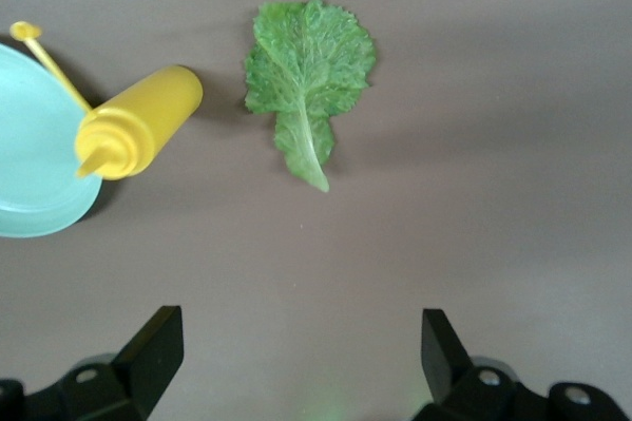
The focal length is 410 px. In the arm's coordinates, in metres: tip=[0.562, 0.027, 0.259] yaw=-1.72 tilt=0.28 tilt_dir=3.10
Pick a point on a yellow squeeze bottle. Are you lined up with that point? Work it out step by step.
Yellow squeeze bottle: at (122, 133)
Where the gripper would land: (310, 136)
Offset right in the picture ~ -0.112 m
Offset up in the picture ~ 0.044 m
Picture right, in the arm's axes = (cos(yaw), sin(yaw)) = (cos(-1.72), sin(-1.72)) = (-0.149, -0.989)
Picture up, in the arm's axes = (-sin(yaw), cos(yaw)) = (0.989, -0.149)
Move = offset right * picture right + offset up * picture up = -0.112 * (-0.149, -0.989) + 0.044 * (0.989, -0.149) = (0.060, 0.104) m
New position = tip + move = (0.562, 0.027) + (0.060, 0.104) = (0.622, 0.131) m
Distance to move = sqrt(0.060**2 + 0.104**2) = 0.120 m
Lined up (within 0.02 m)? 0.120 >= 0.02, so no
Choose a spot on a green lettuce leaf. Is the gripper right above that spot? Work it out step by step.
Green lettuce leaf: at (310, 61)
Where the gripper would land: (310, 136)
Offset right in the picture ~ 0.002 m
Offset up in the picture ~ 0.066 m
Picture right, in the arm's axes = (cos(yaw), sin(yaw)) = (cos(-1.72), sin(-1.72)) = (-0.149, -0.989)
Picture up, in the arm's axes = (-sin(yaw), cos(yaw)) = (0.989, -0.149)
Move = offset right * picture right + offset up * picture up = 0.002 * (-0.149, -0.989) + 0.066 * (0.989, -0.149) = (0.065, -0.012) m
New position = tip + move = (0.562, 0.027) + (0.065, -0.012) = (0.627, 0.015) m
Distance to move = sqrt(0.065**2 + (-0.012)**2) = 0.066 m
Lined up (within 0.02 m)? 0.066 >= 0.02, so no
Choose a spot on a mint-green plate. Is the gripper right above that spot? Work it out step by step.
Mint-green plate: at (40, 198)
Where the gripper would land: (310, 136)
Offset right in the picture ~ -0.281 m
Offset up in the picture ~ -0.069 m
Picture right, in the arm's axes = (cos(yaw), sin(yaw)) = (cos(-1.72), sin(-1.72)) = (-0.149, -0.989)
Picture up, in the arm's axes = (-sin(yaw), cos(yaw)) = (0.989, -0.149)
Move = offset right * picture right + offset up * picture up = -0.281 * (-0.149, -0.989) + (-0.069) * (0.989, -0.149) = (-0.026, 0.288) m
New position = tip + move = (0.562, 0.027) + (-0.026, 0.288) = (0.536, 0.315) m
Distance to move = sqrt((-0.026)**2 + 0.288**2) = 0.289 m
Lined up (within 0.02 m)? 0.289 >= 0.02, so no
